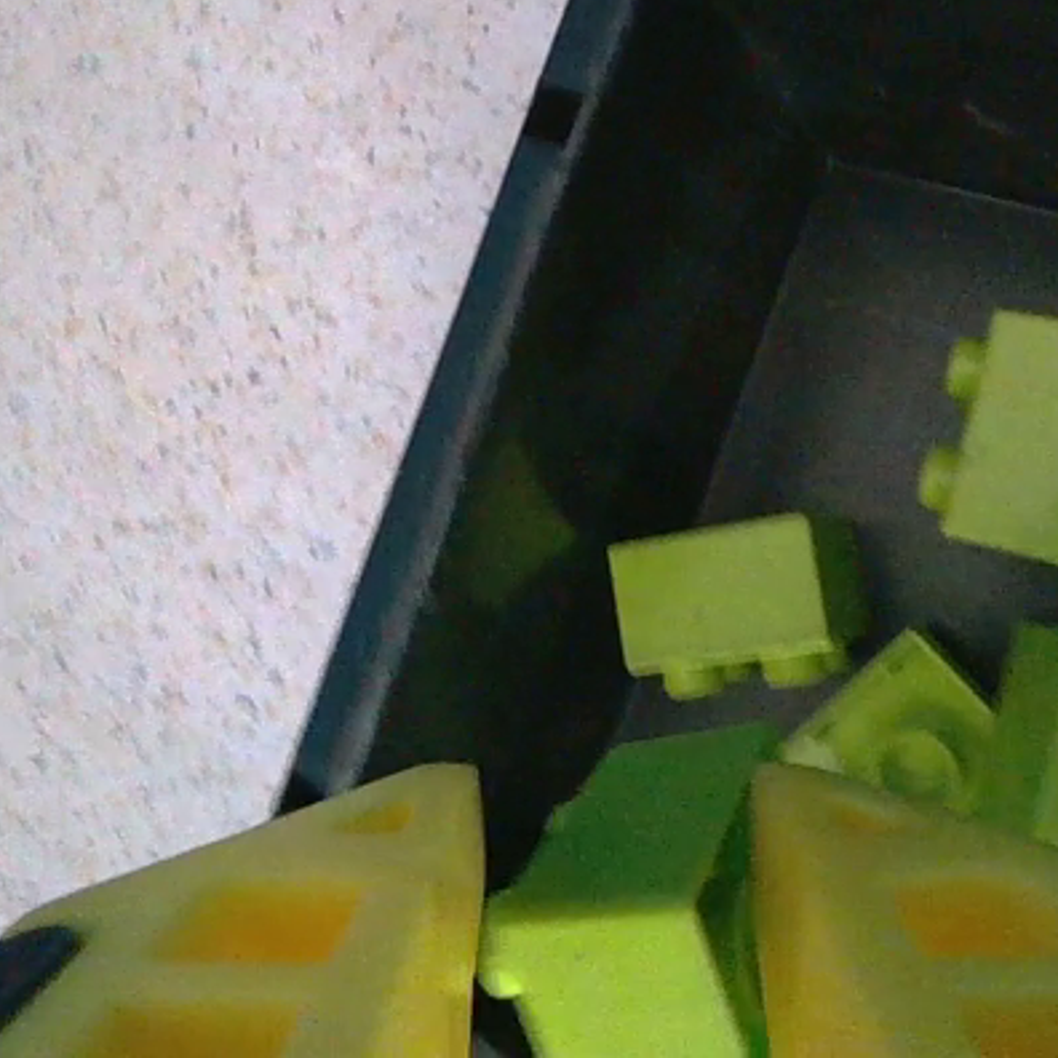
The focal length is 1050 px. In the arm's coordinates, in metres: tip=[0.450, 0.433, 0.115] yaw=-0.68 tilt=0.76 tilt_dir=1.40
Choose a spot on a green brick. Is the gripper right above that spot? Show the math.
Green brick: pixel (623, 925)
Going straight down, the gripper lands at: (615, 815)
Gap right in the image ≈ 0.006 m
Gap up in the image ≈ -0.006 m
Image right, in the arm's axes = (cos(yaw), sin(yaw)) = (cos(-0.68), sin(-0.68)) = (0.778, -0.629)
Image up, in the arm's axes = (-sin(yaw), cos(yaw)) = (0.629, 0.778)
Move = gap right × image right + gap up × image up = 0.006 × (0.778, -0.629) + (-0.006) × (0.629, 0.778) = (0.001, -0.008) m
Target = tip + move = (0.450, 0.433) + (0.001, -0.008) = (0.451, 0.425) m
Distance to move = √(0.001² + (-0.008)²) = 0.008 m
Lined up (within 0.02 m)? 0.008 < 0.02, so yes
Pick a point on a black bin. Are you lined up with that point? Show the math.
Black bin: pixel (610, 231)
Going straight down, the gripper lands at: (615, 815)
Gap right in the image ≈ -0.012 m
Gap up in the image ≈ 0.066 m
Image right, in the arm's axes = (cos(yaw), sin(yaw)) = (cos(-0.68), sin(-0.68)) = (0.778, -0.629)
Image up, in the arm's axes = (-sin(yaw), cos(yaw)) = (0.629, 0.778)
Move = gap right × image right + gap up × image up = -0.012 × (0.778, -0.629) + 0.066 × (0.629, 0.778) = (0.032, 0.059) m
Target = tip + move = (0.450, 0.433) + (0.032, 0.059) = (0.482, 0.492) m
Distance to move = √(0.032² + 0.059²) = 0.067 m
Lined up (within 0.02 m)? 0.067 ≥ 0.02, so no
